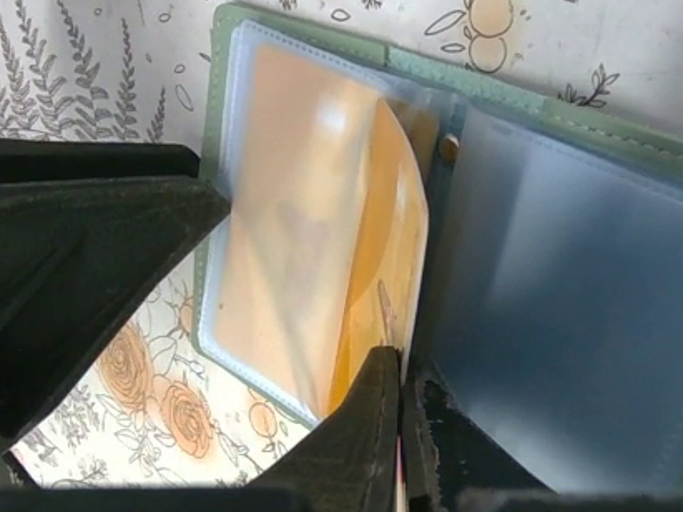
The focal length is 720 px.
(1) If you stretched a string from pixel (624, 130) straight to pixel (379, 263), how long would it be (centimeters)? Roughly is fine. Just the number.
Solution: 6
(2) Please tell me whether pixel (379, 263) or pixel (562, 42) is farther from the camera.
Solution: pixel (379, 263)
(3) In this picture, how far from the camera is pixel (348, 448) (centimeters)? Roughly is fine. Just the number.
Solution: 9
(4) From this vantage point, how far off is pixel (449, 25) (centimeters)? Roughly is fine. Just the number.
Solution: 15
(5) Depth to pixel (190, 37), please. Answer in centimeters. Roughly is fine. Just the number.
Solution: 21
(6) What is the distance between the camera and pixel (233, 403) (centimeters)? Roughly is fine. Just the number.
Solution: 23
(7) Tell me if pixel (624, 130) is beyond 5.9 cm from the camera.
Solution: yes
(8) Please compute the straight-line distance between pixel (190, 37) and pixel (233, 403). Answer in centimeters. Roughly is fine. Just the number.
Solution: 11
